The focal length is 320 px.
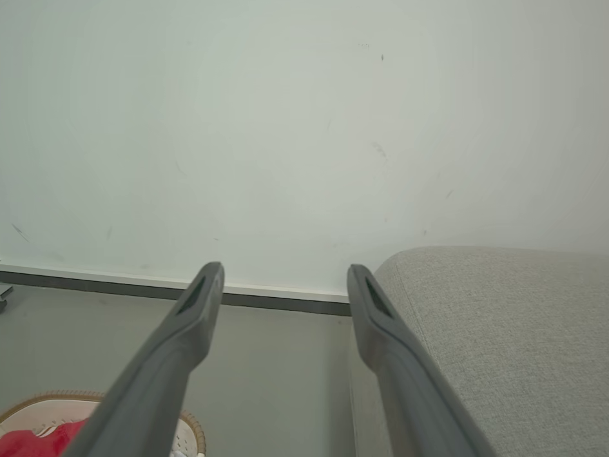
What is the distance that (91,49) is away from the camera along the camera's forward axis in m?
0.600

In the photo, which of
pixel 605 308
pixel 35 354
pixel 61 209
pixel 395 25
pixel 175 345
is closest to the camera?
pixel 175 345

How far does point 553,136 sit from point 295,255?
1.888ft

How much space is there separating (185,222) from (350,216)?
0.389m

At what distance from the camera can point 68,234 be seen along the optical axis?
2.550ft

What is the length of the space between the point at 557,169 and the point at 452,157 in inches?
8.43

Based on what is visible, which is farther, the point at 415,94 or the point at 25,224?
the point at 25,224

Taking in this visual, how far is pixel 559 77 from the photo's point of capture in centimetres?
57.9

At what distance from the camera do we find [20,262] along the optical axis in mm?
825

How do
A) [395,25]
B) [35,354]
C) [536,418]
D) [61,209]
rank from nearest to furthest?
[536,418]
[395,25]
[35,354]
[61,209]

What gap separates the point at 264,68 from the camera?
1.978 feet

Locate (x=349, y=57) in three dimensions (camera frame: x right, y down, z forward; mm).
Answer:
(79, -307, 589)

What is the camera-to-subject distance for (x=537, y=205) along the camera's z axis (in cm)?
68.0

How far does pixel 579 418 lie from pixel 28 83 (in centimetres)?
98.9

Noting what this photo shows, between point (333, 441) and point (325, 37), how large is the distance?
0.716 meters

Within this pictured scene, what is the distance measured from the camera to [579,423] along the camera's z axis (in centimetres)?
21.3

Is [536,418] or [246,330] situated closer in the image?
[536,418]

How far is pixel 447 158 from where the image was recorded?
2.138 ft

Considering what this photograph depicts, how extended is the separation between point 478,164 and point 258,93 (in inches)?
18.06

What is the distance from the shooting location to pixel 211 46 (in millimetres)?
592

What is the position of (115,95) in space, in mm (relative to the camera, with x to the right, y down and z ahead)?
(-388, -272, 634)

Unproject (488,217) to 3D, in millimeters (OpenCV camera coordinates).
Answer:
(395, -24, 698)

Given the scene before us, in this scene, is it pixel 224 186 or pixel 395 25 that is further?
pixel 224 186
